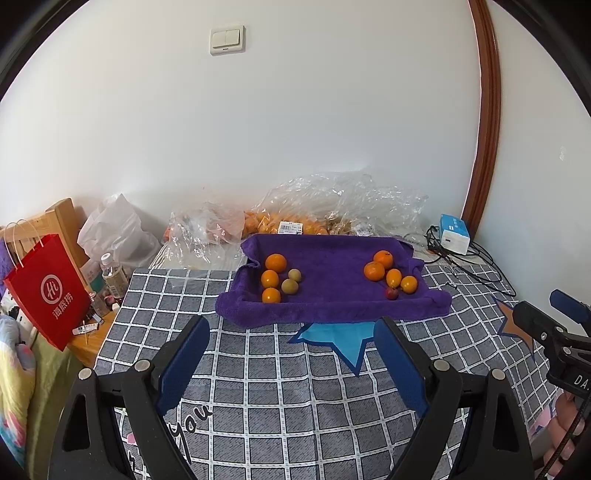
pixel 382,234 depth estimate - 542 mm.
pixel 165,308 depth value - 345 mm.
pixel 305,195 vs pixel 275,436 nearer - Pixel 275,436.
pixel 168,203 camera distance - 600 mm.
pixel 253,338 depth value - 319 mm.
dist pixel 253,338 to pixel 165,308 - 168 mm.
